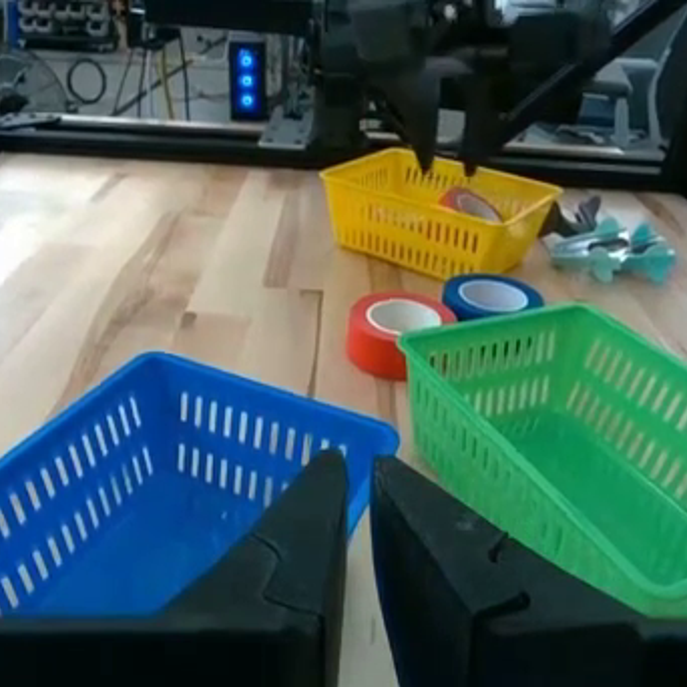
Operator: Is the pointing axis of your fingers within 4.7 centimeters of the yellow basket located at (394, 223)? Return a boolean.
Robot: False
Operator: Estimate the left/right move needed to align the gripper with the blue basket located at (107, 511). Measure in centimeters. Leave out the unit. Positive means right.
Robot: -8.9
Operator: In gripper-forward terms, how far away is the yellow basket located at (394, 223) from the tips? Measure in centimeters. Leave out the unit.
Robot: 40.9
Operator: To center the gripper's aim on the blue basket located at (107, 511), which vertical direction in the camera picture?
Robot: down
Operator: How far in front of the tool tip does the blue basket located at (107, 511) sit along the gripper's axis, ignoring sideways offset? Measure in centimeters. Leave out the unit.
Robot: 13.3
